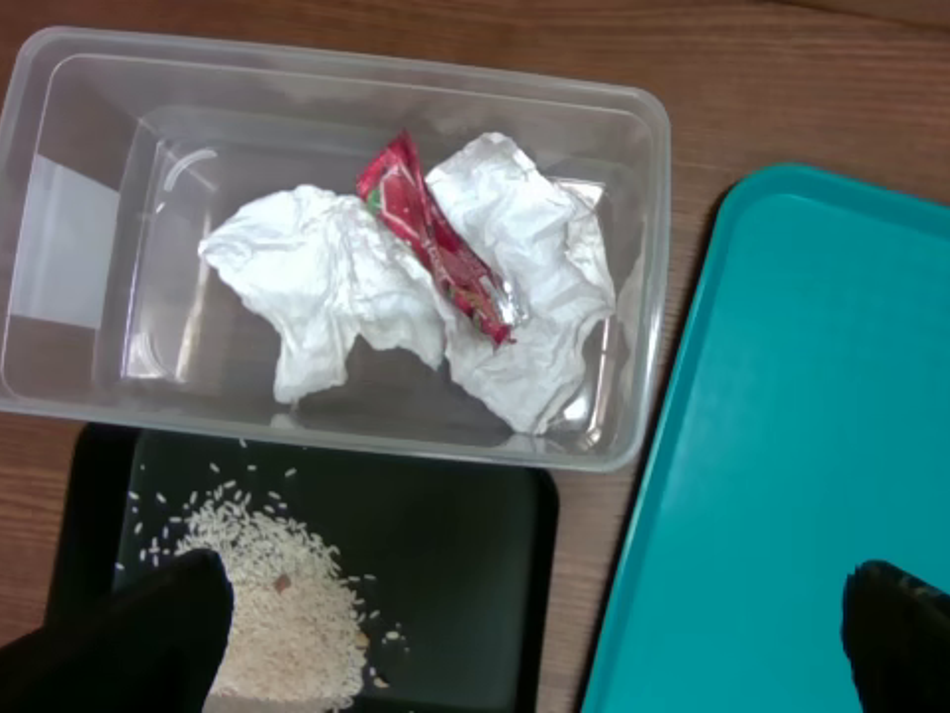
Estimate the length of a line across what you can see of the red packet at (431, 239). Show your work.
True size: about 12.6 cm
Opposite edges: (378, 157), (499, 343)
Size in the image = sqrt((499 - 378)^2 + (343 - 157)^2) = 222 px
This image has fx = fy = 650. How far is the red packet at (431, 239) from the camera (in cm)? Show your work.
Depth = focal length * true size / size in the image = 650 * 12.6 / 222 = 36.9 cm
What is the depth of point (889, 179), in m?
0.42
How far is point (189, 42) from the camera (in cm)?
31.1
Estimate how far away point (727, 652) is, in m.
0.39
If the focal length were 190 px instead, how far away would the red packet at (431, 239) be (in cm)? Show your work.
Depth = focal length * true size / size in the image = 190 * 12.6 / 222 = 10.8 cm
